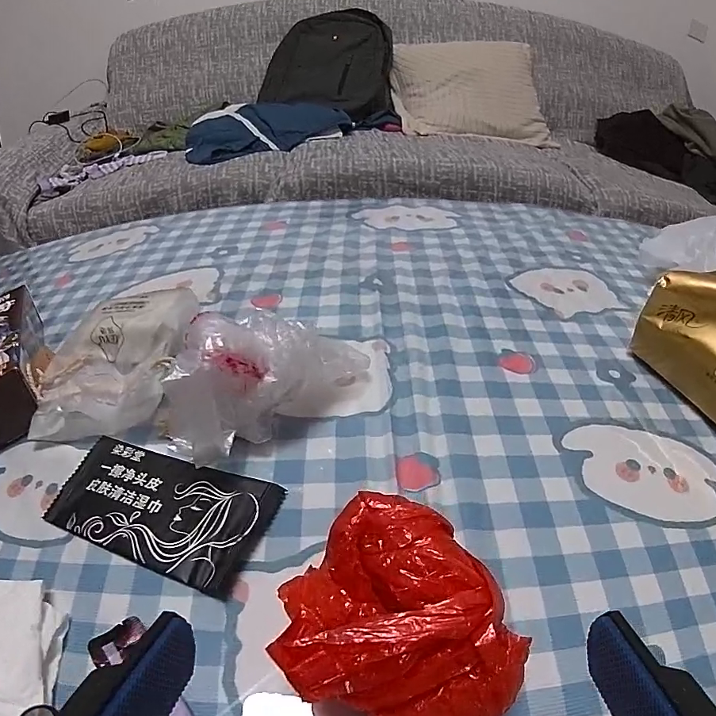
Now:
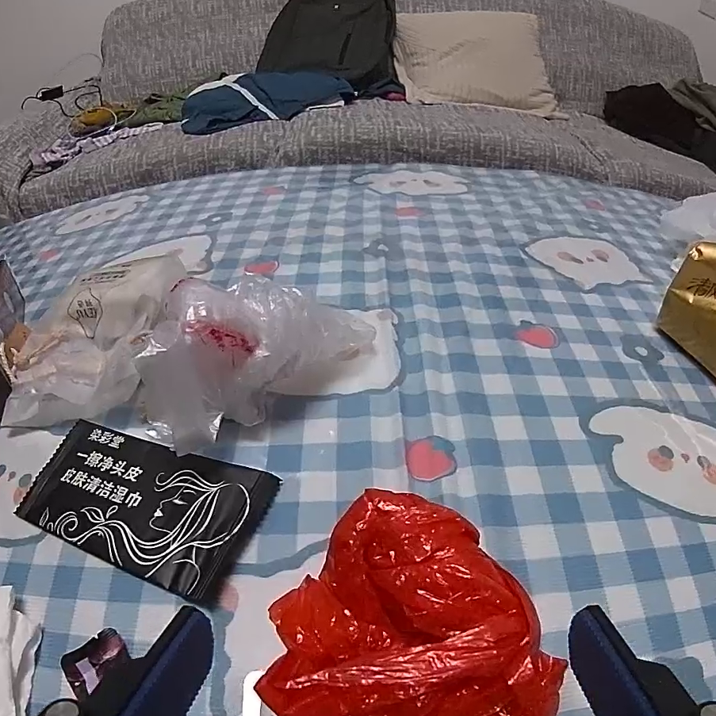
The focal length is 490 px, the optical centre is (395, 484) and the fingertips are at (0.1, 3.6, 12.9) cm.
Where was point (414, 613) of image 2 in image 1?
[398, 589]
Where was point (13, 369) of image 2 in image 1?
[39, 388]
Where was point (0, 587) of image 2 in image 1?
[30, 582]
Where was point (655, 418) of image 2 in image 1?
[624, 434]
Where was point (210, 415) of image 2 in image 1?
[225, 433]
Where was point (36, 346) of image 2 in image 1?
[61, 367]
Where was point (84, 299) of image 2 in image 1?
[106, 326]
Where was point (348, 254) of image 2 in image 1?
[346, 288]
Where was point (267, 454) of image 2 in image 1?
[274, 468]
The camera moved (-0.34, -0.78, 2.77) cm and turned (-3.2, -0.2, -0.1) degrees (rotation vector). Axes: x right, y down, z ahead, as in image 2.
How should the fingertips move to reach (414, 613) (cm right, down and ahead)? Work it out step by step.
Same point in image 1: (398, 589)
Lens distortion: small
Without the rotation = (398, 589) rotated by (3.2, 0.2, 0.1) degrees = (400, 561)
Disparity in y = 561 - 613 = -52 px
Pixels from centre = 561 - 484 = 77 px
Depth = (focal length × move down - pixels from centre × move ahead) / disparity = (490 × (-0.78) - 77 × 2.77) / (-52) = (-382.2 - 213.29) / (-52) = -595.49 / (-52) = 11.5 cm
Right of the camera = (x - centre x) × depth / focal length = (414 - 395) × 11.5 / 490 = 0.4 cm
Down from the camera = (y - centre y) × depth / focal length = (613 - 484) × 11.5 / 490 = 3.0 cm
Offset = (right, down, depth) - fingertips = (0.4, 3.0, 11.5) - (0.1, 3.6, 12.9) = (0.3, -0.6, -1.4) cm
Between the fingers? yes
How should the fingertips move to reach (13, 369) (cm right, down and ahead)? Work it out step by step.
Same point in image 1: (39, 388)
Lens distortion: too large to triangulate
Depth by eye ≈ 20.5 cm
Right of the camera ≈ -21.2 cm
Down from the camera ≈ -6.4 cm
Offset = (right, down, depth) - fingertips = (-21.2, -6.4, 20.5) - (0.1, 3.6, 12.9) = (-21.3, -10.0, 7.6) cm
Between the fingers? no
